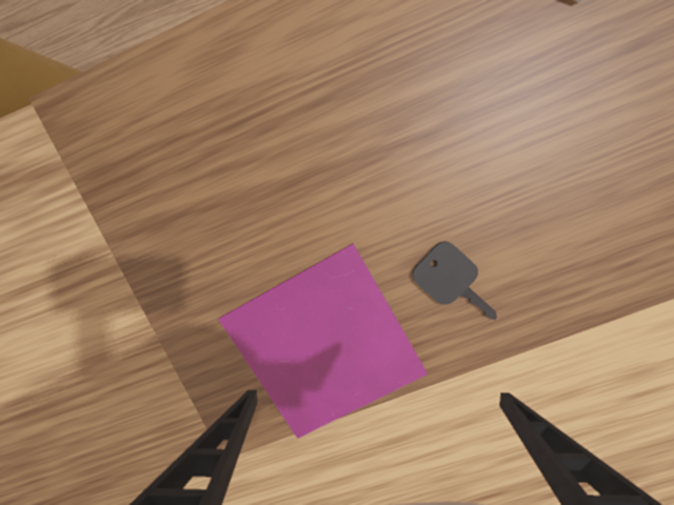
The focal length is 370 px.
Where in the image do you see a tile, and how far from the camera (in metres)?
(323, 342), 0.203 metres

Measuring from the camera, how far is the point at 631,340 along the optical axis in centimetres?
20.3

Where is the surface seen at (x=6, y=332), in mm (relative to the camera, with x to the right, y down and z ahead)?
(-189, 46, 211)

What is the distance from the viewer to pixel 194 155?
0.188m

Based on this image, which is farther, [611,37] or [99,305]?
[99,305]

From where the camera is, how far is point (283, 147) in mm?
186

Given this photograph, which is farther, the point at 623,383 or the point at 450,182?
the point at 623,383

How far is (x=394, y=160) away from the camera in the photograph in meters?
0.187

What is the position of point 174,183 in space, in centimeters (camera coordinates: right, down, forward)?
(-8.5, -3.6, 19.1)

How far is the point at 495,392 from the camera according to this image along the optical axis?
21.1 centimetres

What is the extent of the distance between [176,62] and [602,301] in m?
0.253

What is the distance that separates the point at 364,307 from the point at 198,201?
4.11 inches

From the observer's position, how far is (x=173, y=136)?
18.7 centimetres

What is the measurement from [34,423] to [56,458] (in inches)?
1.02

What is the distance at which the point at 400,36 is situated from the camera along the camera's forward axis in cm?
17.5

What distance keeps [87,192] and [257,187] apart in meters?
0.089

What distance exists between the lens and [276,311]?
7.88 inches

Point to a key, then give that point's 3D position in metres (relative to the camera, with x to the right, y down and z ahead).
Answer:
(449, 277), at (0.059, 0.013, 0.194)
